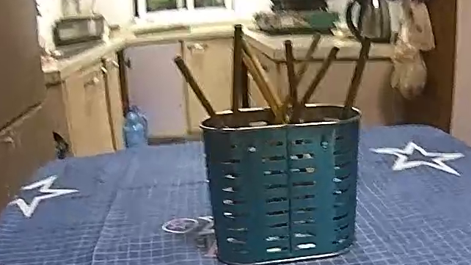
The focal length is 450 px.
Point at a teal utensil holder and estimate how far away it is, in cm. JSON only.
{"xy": [282, 186], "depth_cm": 42.7}
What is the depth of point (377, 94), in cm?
177.5
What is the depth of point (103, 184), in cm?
65.9
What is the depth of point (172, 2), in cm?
331.3
